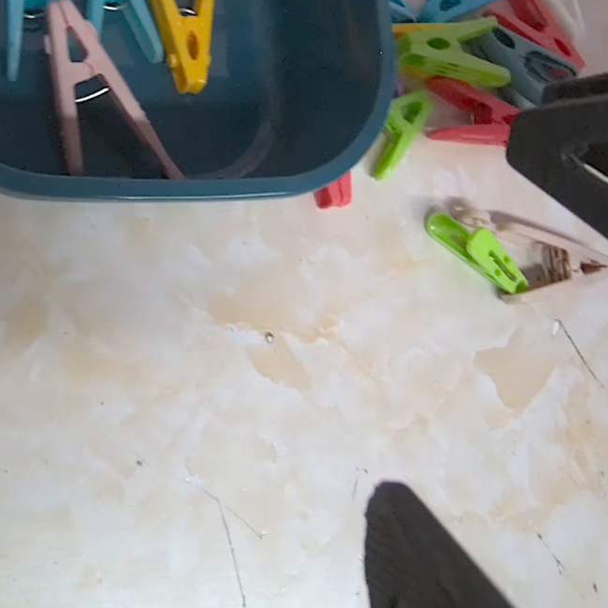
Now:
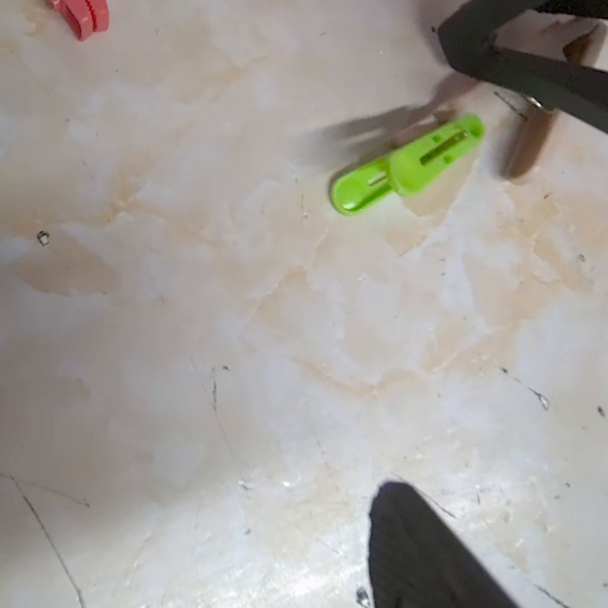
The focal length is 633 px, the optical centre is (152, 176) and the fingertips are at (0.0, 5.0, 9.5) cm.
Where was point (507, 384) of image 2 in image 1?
[540, 546]
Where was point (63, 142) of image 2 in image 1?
[294, 275]
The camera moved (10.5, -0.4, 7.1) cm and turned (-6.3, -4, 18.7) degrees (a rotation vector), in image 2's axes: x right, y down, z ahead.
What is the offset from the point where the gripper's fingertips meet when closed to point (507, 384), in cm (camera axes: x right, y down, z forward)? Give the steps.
Match in image 1: (540, 546)
Lens distortion: small
Without the rotation = (540, 546) rotated by (6.3, 4, -18.7) degrees = (673, 327)
Disparity in x = 673 - 507 = 166 px
Pixels from centre = 673 - 152 = 521 px
Depth = (focal length · move right - pixels from centre · move ahead) / disparity = (633 · 10.5 - 521 · 7.1) / 166 = (6646.5 - 3699.1) / 166 = 2947.4 / 166 = 17.8 cm
Right of the camera ≈ 10.0 cm
Down from the camera ≈ 5.5 cm
Offset = (right, down, depth) - fingertips = (10.0, 5.5, 17.8) - (0.0, 5.0, 9.5) = (10.0, 0.5, 8.3) cm
Between the fingers? no
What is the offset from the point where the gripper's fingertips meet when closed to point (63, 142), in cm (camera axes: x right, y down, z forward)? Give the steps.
Match in image 1: (294, 275)
Lens distortion: small
Without the rotation = (294, 275) rotated by (6.3, 4, -18.7) degrees = (353, 149)
Disparity in x = 353 - 63 = 290 px
Pixels from centre = 353 - 152 = 201 px
Depth = (focal length · move right - pixels from centre · move ahead) / disparity = (633 · 10.5 - 201 · 7.1) / 290 = (6646.5 - 1427.1) / 290 = 5219.4 / 290 = 18.0 cm
Right of the camera = (x - centre x) · depth / focal length = (63 - 152) · 18.0 / 633 = -2.5 cm
Down from the camera = (y - centre y) · depth / focal length = (142 - 176) · 18.0 / 633 = -1.0 cm
Offset = (right, down, depth) - fingertips = (-2.5, -1.0, 18.0) - (0.0, 5.0, 9.5) = (-2.5, -6.0, 8.5) cm
Between the fingers? no
